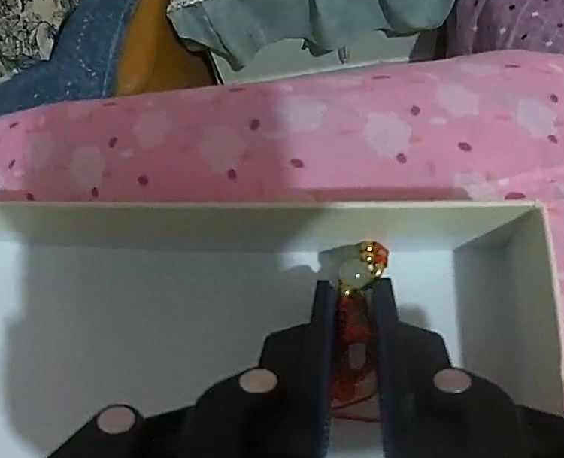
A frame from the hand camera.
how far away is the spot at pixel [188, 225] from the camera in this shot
126 millimeters.
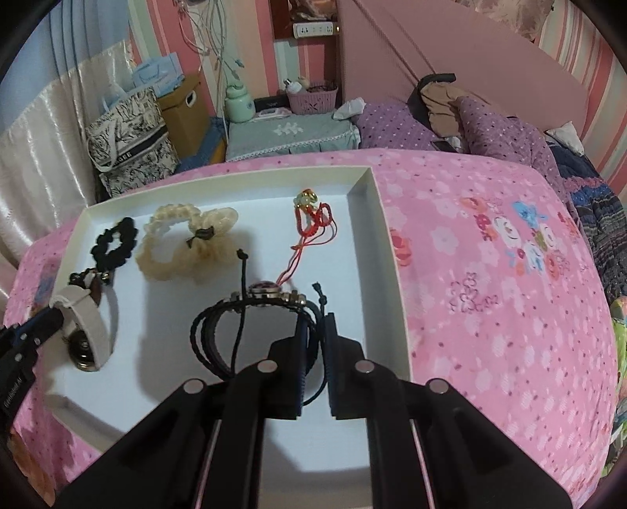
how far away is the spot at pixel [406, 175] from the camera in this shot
214 millimeters.
